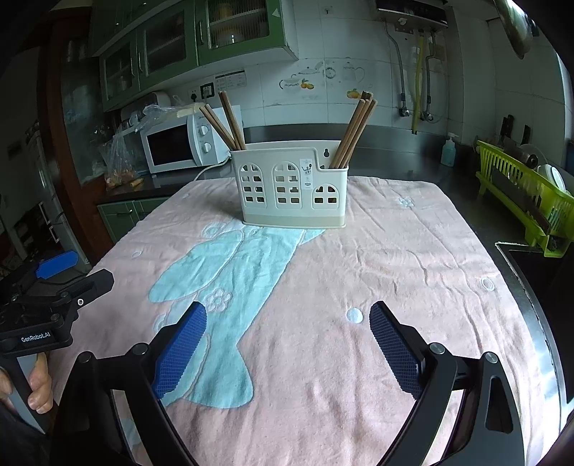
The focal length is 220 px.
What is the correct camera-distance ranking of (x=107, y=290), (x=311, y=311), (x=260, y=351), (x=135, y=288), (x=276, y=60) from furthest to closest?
(x=276, y=60) → (x=135, y=288) → (x=311, y=311) → (x=260, y=351) → (x=107, y=290)

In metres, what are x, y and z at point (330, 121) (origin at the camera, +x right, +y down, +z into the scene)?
(0.221, -0.613, 0.971)

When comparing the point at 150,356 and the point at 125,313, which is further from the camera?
the point at 125,313

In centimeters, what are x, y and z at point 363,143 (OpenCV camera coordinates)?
(39.0, -50.6, 98.2)

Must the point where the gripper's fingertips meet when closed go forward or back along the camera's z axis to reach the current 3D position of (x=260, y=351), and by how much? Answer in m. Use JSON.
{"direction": "forward", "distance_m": 0.082}

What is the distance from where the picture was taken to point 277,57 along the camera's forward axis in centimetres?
71.6

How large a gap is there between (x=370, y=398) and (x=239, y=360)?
0.448ft

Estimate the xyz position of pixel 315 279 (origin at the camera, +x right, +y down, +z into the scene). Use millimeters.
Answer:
(39, 47, 287)

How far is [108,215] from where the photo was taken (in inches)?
36.38

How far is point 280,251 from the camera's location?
0.340 metres

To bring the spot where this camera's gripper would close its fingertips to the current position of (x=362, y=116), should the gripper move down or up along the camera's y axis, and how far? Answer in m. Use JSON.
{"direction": "up", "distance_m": 0.196}

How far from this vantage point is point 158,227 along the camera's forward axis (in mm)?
444

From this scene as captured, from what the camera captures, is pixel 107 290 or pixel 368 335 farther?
pixel 368 335

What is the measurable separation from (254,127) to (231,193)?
0.696m

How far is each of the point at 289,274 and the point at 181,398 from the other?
209 mm

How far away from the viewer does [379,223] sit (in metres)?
0.380

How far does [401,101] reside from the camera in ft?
2.658

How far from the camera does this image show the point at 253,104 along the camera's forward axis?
3.214ft

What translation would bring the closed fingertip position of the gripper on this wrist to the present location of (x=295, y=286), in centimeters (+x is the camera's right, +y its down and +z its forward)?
(1.0, 1.8, 15.2)

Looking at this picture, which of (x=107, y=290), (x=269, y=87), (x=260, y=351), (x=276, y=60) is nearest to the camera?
(x=107, y=290)

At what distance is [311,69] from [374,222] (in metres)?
0.919

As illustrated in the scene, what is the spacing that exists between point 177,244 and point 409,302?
390 millimetres

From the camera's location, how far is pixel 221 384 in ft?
0.591

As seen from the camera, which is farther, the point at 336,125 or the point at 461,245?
the point at 336,125

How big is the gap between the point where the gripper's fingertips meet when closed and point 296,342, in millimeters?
110

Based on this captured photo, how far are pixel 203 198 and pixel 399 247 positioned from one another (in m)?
0.476

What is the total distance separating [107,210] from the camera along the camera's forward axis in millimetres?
902
